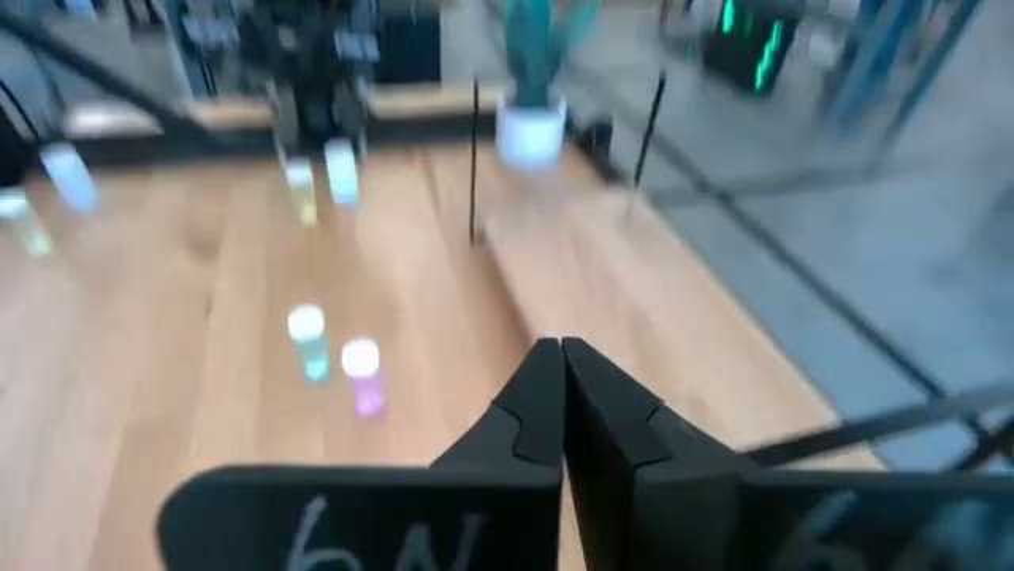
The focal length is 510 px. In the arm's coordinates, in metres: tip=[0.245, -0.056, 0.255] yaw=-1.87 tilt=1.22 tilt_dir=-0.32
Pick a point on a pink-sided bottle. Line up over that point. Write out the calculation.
Pink-sided bottle: pixel (360, 351)
Spot straight below the gripper: below the picture
Offset right in the picture: about -0.104 m
Offset up in the picture: about 0.179 m
Picture right, in the arm's axes = (cos(yaw), sin(yaw)) = (cos(-1.87), sin(-1.87)) = (-0.295, -0.956)
Picture up, in the arm's axes = (-sin(yaw), cos(yaw)) = (0.956, -0.295)
Move = offset right * picture right + offset up * picture up = -0.104 * (-0.295, -0.956) + 0.179 * (0.956, -0.295) = (0.202, 0.047) m
Target = tip + move = (0.245, -0.056) + (0.202, 0.047) = (0.447, -0.009) m
Distance to move = sqrt(0.202^2 + 0.047^2) = 0.207 m
Already lined up (within 0.02 m)? 0.207 >= 0.02, so no
